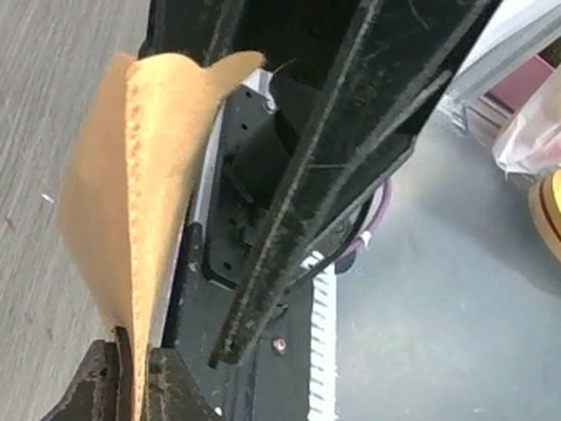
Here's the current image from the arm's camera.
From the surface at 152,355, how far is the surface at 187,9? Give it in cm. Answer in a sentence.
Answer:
The segment joining the surface at 152,355 and the surface at 187,9 has a length of 6.2cm.
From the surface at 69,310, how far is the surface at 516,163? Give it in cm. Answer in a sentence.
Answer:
The segment joining the surface at 69,310 and the surface at 516,163 has a length of 58.0cm.
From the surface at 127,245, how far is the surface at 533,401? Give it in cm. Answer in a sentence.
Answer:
The segment joining the surface at 127,245 and the surface at 533,401 has a length of 60.4cm.
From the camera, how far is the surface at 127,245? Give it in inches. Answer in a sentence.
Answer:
The range from the camera to the surface at 127,245 is 4.9in.
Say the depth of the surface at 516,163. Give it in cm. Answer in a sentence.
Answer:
Measured from the camera, the surface at 516,163 is 83.9cm away.
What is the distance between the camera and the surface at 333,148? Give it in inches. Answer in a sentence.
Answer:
The surface at 333,148 lies at roughly 5.2in from the camera.
